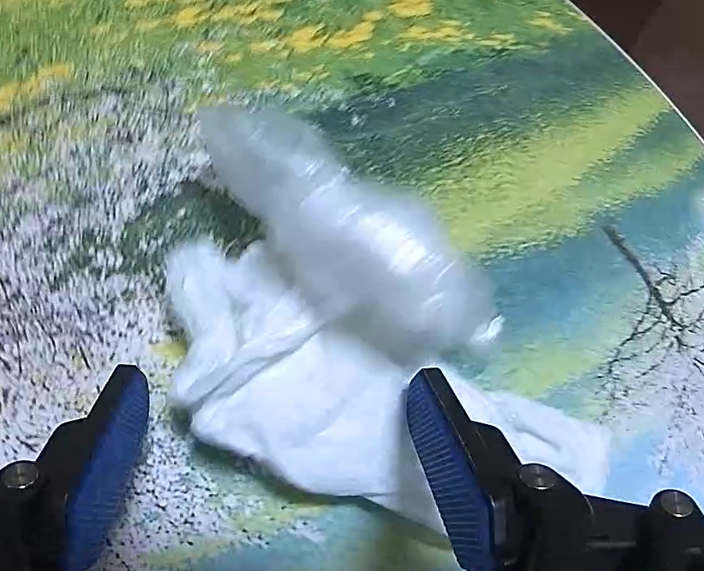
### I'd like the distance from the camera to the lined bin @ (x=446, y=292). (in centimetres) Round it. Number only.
not in view

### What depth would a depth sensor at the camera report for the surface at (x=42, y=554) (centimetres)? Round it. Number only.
6

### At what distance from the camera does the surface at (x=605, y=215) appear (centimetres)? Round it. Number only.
19

